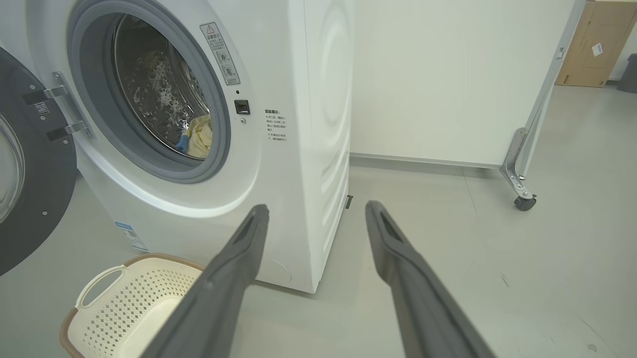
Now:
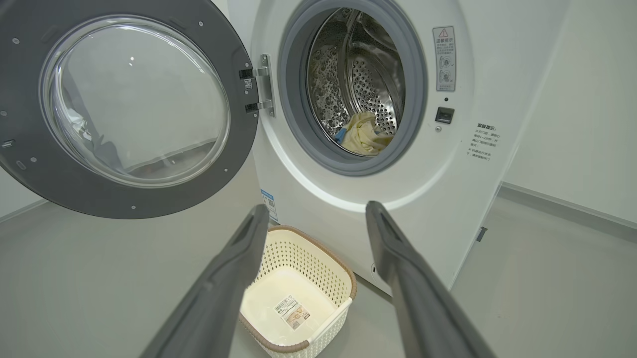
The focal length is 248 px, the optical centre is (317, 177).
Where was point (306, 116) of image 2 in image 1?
[134, 130]
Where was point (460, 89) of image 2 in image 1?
[243, 81]
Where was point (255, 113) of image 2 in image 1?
[64, 139]
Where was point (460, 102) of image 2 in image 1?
[247, 92]
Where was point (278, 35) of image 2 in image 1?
[62, 48]
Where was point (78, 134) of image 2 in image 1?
out of view
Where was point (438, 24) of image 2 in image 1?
[202, 21]
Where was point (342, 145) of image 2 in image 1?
[187, 153]
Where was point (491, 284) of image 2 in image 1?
[361, 241]
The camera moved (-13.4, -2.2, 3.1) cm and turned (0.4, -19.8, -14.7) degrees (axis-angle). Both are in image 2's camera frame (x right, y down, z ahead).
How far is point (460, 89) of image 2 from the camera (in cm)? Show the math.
Match in image 1: (243, 81)
Lens distortion: small
With the camera's turn undone = (243, 81) rotated by (-0.4, 19.8, 14.7) degrees = (356, 81)
Parallax in x = 356 - 460 = -104 px
Pixels from centre = 356 - 317 = 39 px
Depth = (focal length × move right - pixels from centre × move ahead) / parallax = (248 × (-13.4) - 39 × 3.1) / (-104) = (-3323.2 - 120.9) / (-104) = -3444.1 / (-104) = 33.1 cm
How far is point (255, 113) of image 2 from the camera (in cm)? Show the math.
Match in image 1: (64, 139)
Lens distortion: too large to triangulate
Estimated depth ≈ 58.0 cm
